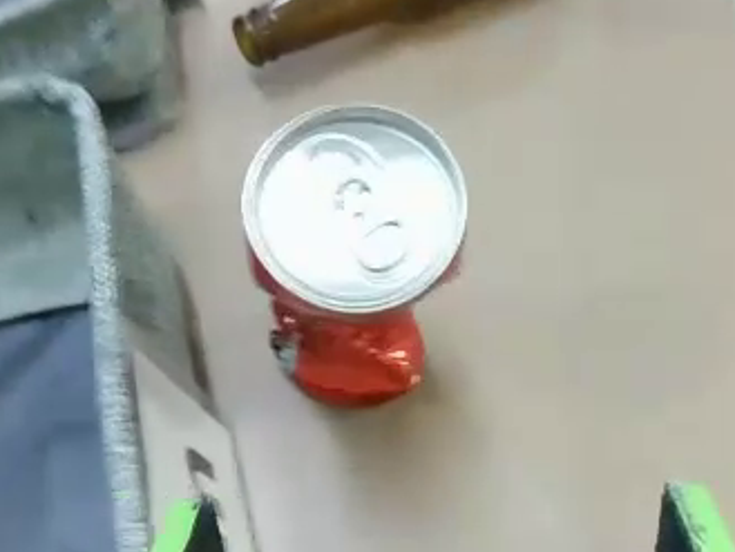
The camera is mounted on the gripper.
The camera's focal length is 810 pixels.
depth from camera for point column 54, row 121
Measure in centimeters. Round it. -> 27 centimetres
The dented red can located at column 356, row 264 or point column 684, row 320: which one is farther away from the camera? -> point column 684, row 320
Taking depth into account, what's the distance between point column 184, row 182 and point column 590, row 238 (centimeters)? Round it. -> 18 centimetres
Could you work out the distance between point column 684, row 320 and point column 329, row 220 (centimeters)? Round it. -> 17 centimetres
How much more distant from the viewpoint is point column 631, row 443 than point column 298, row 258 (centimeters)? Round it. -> 9 centimetres
